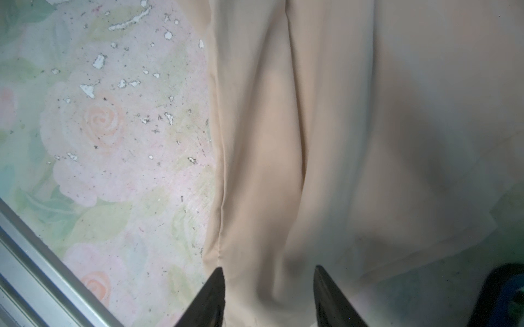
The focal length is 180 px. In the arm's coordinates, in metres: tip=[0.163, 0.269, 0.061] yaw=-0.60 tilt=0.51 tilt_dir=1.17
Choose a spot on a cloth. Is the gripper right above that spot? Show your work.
Cloth: at (366, 119)
Spot straight below the gripper: (270, 242)
Offset right in the picture ≈ 0.070 m
Offset up in the picture ≈ 0.085 m
Picture right, in the arm's axes = (cos(yaw), sin(yaw)) = (cos(-0.60), sin(-0.60)) = (0.825, -0.565)
Picture up, in the arm's axes = (-sin(yaw), cos(yaw)) = (0.565, 0.825)
Move = offset right × picture right + offset up × picture up = 0.070 × (0.825, -0.565) + 0.085 × (0.565, 0.825) = (0.106, 0.031) m
New position = tip + move = (0.163, 0.269) + (0.106, 0.031) = (0.269, 0.300) m
Distance to move = √(0.106² + 0.031²) = 0.110 m
Lined up (within 0.02 m)? 0.110 ≥ 0.02, so no
